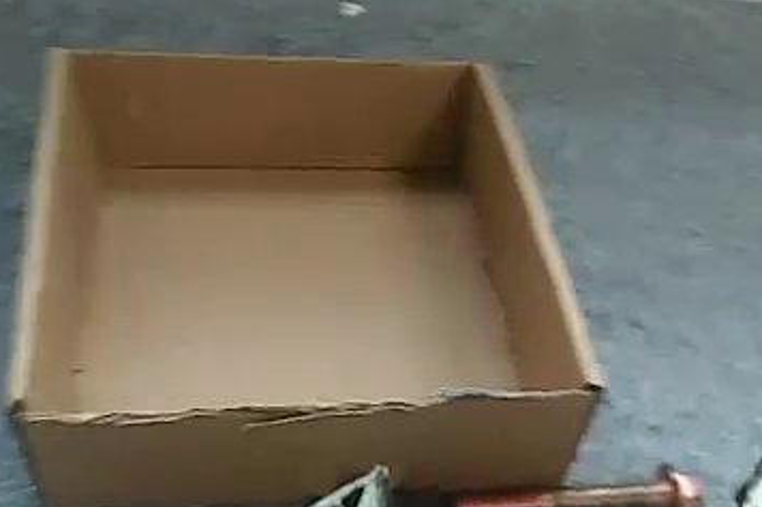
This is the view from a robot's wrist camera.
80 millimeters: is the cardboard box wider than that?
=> Yes.
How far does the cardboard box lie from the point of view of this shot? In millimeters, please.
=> Estimated at 257 millimeters.
